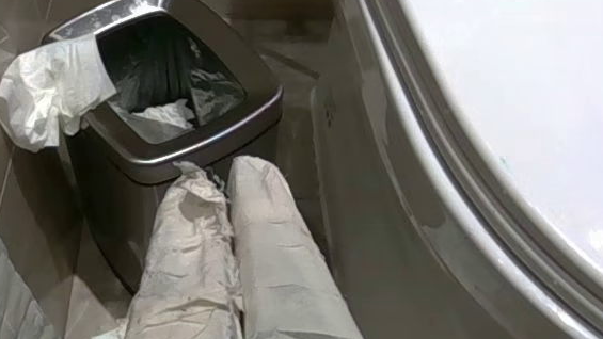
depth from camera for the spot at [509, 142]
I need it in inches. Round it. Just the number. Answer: 16
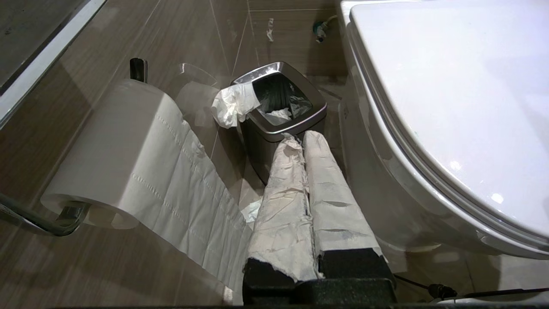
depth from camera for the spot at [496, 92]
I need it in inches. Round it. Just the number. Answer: 16
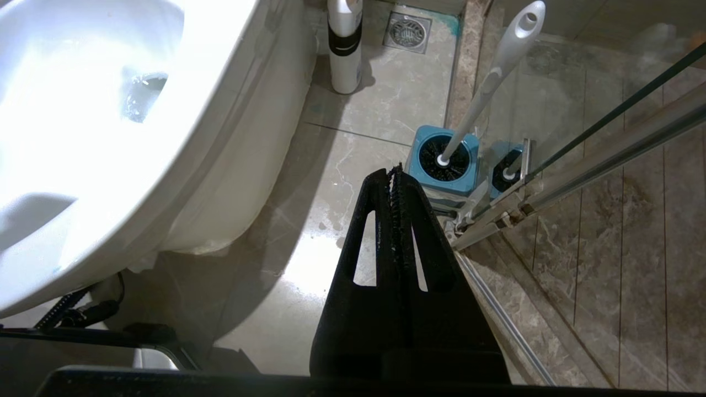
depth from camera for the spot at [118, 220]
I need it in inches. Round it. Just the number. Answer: 11
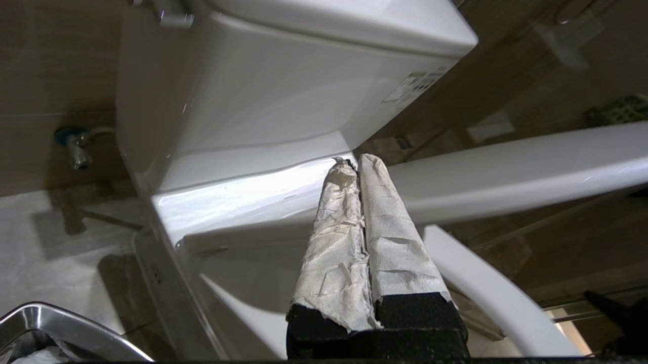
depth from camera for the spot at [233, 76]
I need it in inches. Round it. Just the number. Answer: 12
